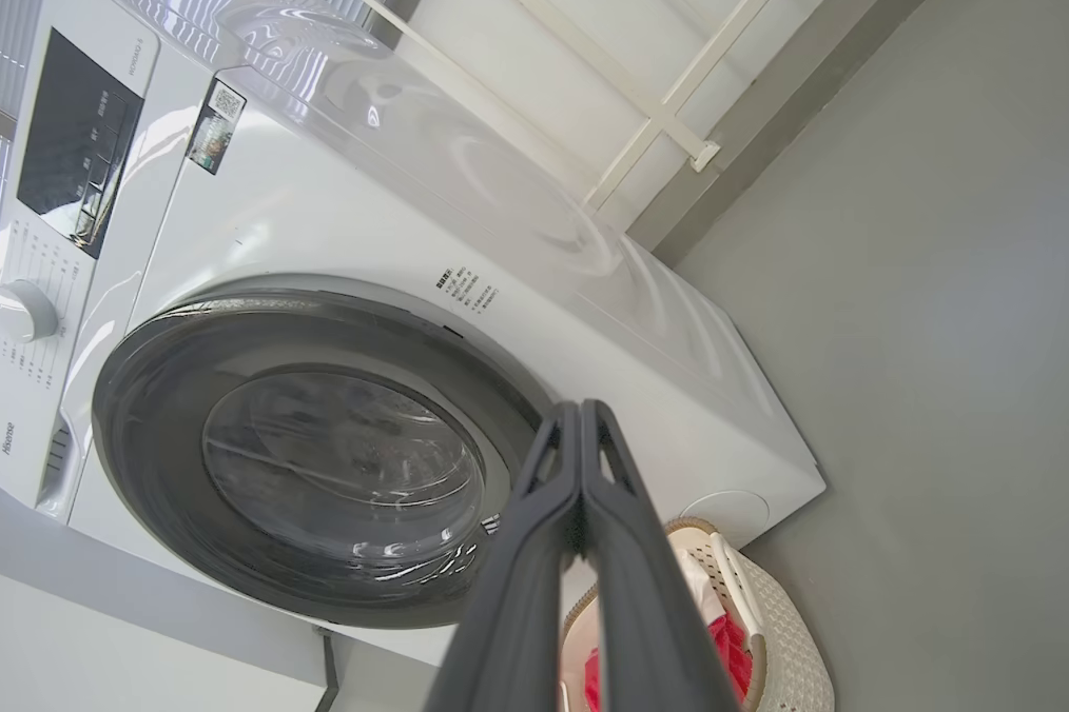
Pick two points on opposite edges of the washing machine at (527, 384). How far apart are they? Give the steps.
Physical size ~ 80.7 cm
Edges: (5, 194), (818, 491)
Size in the image = sqrt((818 - 5)**2 + (491 - 194)**2) = 866 px
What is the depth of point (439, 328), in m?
0.43
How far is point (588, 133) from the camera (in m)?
1.32
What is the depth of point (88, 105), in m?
0.36
